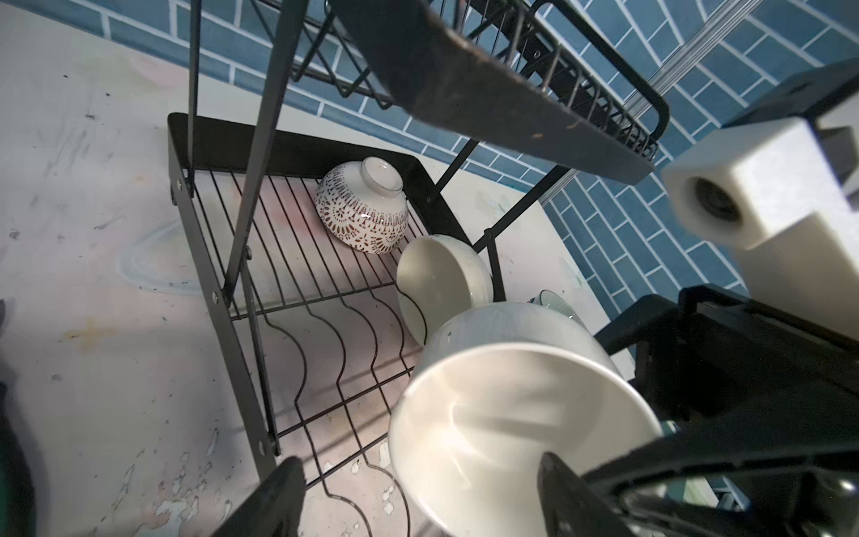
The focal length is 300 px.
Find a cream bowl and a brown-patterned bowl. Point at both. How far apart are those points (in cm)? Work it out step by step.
Cream bowl: at (441, 283), depth ≈ 30.6 cm
Brown-patterned bowl: at (362, 209), depth ≈ 31.4 cm
Gap in the image plane ≈ 10.9 cm
Depth gap = 31.4 - 30.6 = 0.8 cm
Straight-line distance = √(gap in the image plane² + depth gap²) = √(10.9² + 0.8²) = 10.9 cm
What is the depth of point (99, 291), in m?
0.22
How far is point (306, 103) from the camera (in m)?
0.48
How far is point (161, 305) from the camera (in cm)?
23.2
